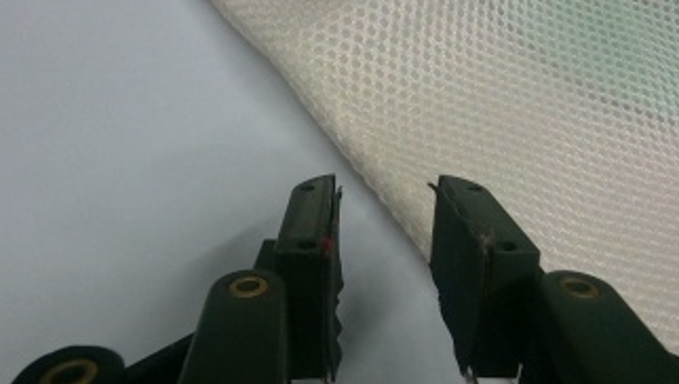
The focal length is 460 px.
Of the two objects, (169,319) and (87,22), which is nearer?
(169,319)

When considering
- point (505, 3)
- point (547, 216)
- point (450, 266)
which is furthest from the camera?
point (505, 3)

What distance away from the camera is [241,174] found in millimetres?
141

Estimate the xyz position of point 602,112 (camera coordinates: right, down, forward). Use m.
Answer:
(0.093, -0.028, 0.161)

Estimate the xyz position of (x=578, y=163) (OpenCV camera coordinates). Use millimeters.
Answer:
(80, -10, 152)

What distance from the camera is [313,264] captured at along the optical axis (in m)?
0.076

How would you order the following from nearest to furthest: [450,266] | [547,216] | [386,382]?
[450,266]
[386,382]
[547,216]

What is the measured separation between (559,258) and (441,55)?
0.078m

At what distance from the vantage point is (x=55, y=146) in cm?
13.9

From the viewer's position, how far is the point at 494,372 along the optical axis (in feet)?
0.256

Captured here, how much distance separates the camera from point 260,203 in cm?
13.7

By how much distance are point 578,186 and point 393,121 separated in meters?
0.064

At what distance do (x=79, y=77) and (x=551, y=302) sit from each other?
0.504 ft

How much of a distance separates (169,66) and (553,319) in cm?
14.1

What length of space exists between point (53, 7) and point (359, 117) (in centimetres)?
11.6

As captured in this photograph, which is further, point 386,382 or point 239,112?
point 239,112

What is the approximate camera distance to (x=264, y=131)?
0.149 metres

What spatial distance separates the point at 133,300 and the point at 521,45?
0.154 metres

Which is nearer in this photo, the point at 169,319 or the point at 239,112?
the point at 169,319

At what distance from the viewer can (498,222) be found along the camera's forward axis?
0.081 metres

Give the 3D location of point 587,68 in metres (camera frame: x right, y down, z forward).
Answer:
(0.091, -0.045, 0.167)

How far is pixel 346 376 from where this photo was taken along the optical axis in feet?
0.385

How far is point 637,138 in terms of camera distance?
15.9 centimetres
